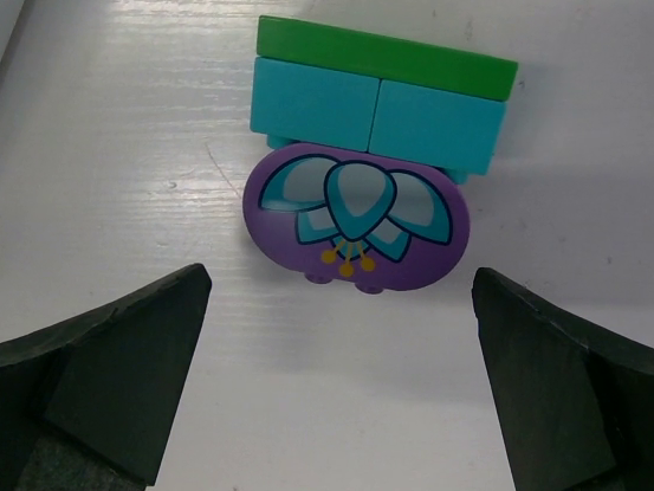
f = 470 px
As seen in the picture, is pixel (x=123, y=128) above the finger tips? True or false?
True.
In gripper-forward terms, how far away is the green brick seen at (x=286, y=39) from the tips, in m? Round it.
0.03 m more.
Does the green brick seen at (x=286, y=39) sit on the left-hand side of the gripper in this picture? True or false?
true
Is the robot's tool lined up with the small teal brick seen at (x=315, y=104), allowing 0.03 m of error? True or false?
false
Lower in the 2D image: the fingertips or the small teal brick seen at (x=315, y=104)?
In the 2D image, the fingertips appear lower than the small teal brick seen at (x=315, y=104).
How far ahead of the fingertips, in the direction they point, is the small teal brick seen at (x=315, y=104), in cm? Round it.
About 2 cm, forward only.
